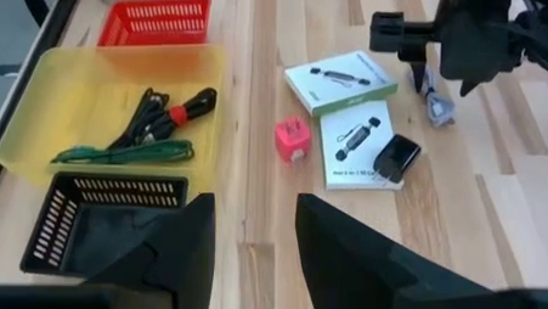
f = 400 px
[request] Looking through the wrist camera, on which side of the gripper would you find the pink-red plug cube near 291,129: left or right?
[reply] Right.
[request] Suppose this photo were printed on window glass so it reads correctly from indoors. Seen from outdoors, is the black charger near 399,153 to the left or right of the pink-red plug cube near 291,129?
[reply] Left.
[request] If this photo were flipped top to bottom, which half would the black charger near 399,153 appear in, left or right?
[reply] Right.
